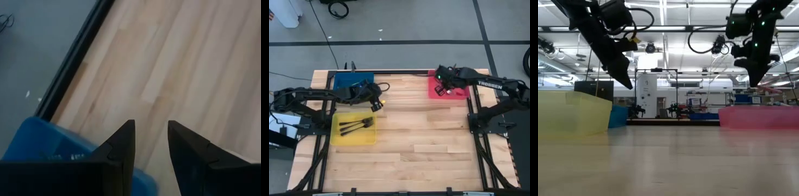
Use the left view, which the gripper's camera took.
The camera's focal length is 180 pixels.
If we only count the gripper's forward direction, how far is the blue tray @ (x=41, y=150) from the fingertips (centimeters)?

Roughly 11.2 cm.

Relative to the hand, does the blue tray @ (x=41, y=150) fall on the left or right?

Left.

